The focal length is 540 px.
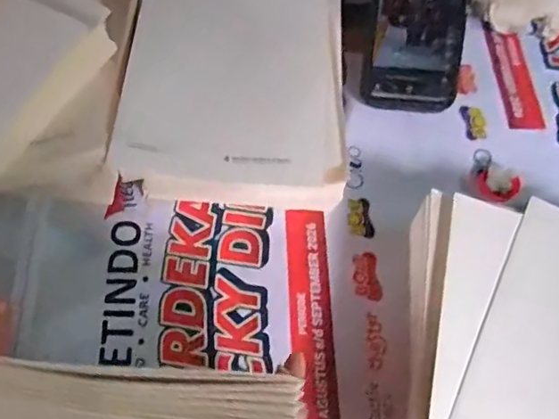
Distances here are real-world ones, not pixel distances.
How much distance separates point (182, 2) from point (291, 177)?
7.34 inches

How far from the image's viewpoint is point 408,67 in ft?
1.655

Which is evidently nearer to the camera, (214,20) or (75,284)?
(75,284)

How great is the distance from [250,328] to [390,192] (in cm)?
17.0

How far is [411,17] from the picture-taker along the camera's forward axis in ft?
1.648

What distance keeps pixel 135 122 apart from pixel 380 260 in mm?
220

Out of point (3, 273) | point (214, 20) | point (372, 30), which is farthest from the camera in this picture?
point (372, 30)

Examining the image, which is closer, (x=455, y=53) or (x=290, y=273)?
(x=290, y=273)

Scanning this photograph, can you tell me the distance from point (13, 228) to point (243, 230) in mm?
188

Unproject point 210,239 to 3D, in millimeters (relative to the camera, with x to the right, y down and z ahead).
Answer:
(-58, 25, 438)

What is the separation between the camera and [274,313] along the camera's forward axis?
417 mm

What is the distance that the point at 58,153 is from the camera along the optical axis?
1.273 feet

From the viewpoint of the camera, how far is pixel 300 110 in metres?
0.429

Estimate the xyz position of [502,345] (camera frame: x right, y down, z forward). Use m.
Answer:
(0.153, 0.096, 0.402)

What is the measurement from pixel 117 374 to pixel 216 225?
267mm

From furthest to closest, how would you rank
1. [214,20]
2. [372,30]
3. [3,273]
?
[372,30] > [214,20] > [3,273]

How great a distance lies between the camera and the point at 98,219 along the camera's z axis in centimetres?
43.4

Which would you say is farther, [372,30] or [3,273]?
[372,30]

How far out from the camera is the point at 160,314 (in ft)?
1.338

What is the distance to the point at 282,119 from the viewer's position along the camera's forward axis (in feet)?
1.396

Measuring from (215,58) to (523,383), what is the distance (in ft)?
1.086

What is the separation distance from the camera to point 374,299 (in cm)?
43.3

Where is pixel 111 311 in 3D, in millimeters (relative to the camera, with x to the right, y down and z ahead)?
(-131, 79, 404)
